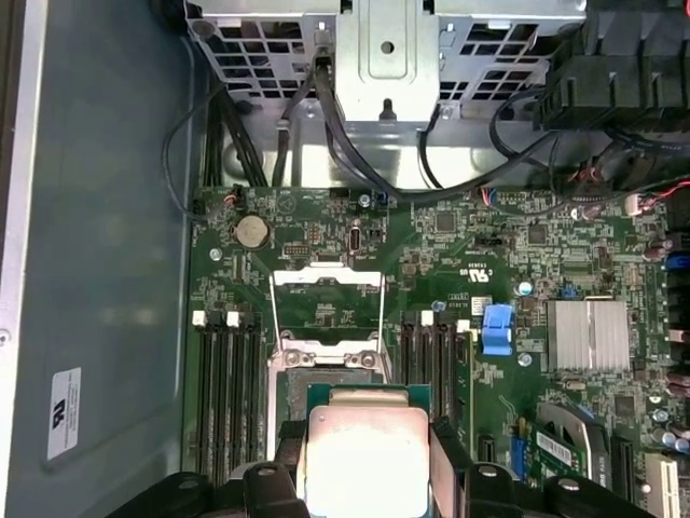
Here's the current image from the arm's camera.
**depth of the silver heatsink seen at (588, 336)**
About 25.4 cm

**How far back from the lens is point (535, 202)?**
About 27.3 cm

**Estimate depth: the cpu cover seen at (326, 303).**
About 26.9 cm

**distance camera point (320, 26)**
About 21.0 cm

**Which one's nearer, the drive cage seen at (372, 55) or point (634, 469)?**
The drive cage seen at (372, 55)

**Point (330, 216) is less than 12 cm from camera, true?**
No

